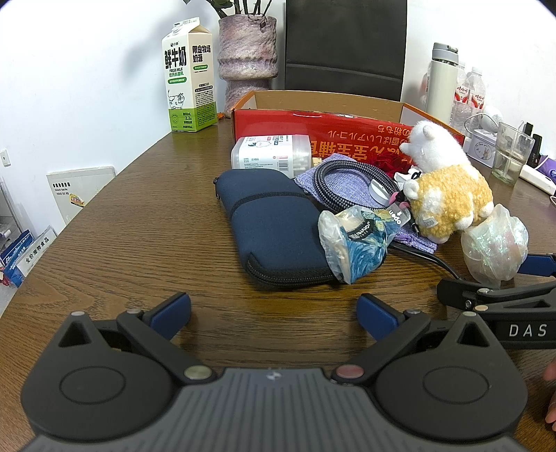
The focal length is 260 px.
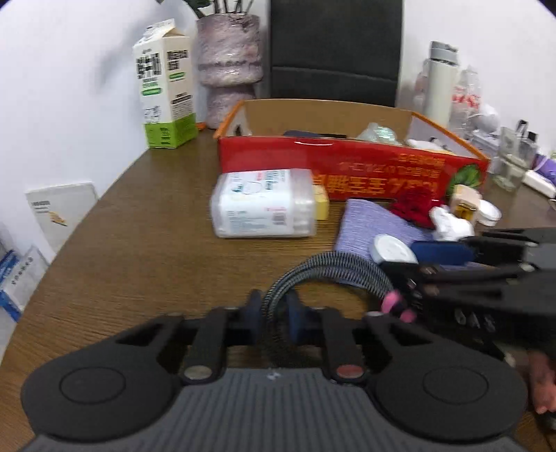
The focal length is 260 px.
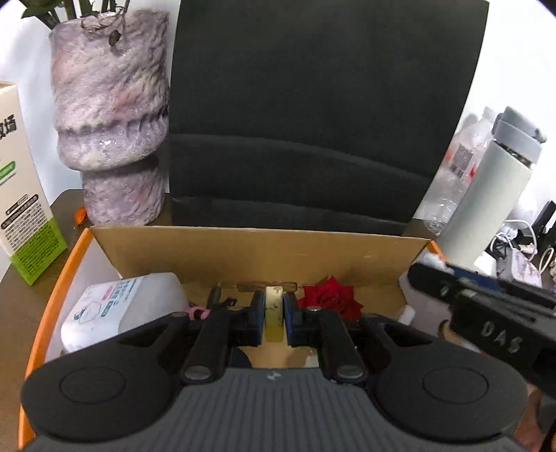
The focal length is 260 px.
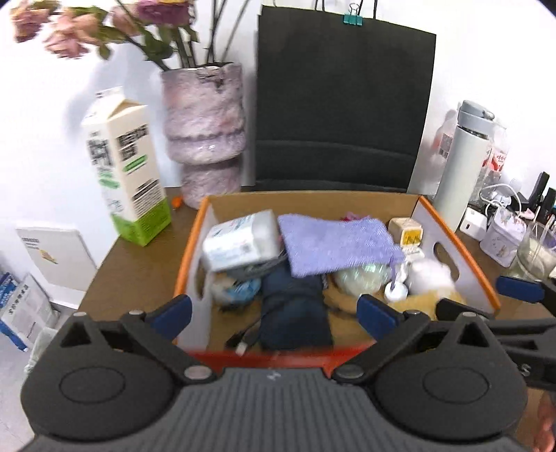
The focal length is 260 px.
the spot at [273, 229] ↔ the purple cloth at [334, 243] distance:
7.0cm
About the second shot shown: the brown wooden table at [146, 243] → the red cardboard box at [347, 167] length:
20.7cm
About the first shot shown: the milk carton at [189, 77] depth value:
39.0cm
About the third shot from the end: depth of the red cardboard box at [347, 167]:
24.3cm
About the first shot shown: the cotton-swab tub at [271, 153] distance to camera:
25.2cm
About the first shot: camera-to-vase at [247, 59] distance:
43.6cm
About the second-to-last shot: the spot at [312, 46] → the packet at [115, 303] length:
22.3cm
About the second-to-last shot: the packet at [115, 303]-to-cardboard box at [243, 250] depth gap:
8.3cm
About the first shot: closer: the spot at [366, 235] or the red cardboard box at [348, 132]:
the spot at [366, 235]
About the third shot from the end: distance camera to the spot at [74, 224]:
76.4cm
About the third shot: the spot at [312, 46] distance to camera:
15.7cm
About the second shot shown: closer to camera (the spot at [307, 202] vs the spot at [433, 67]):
the spot at [307, 202]
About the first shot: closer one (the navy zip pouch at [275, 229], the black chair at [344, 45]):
the navy zip pouch
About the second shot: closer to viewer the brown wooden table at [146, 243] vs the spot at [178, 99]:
the brown wooden table at [146, 243]
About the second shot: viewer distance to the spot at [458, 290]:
10.2cm
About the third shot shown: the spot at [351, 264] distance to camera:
24.0cm
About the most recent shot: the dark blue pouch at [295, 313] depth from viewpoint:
24.5cm
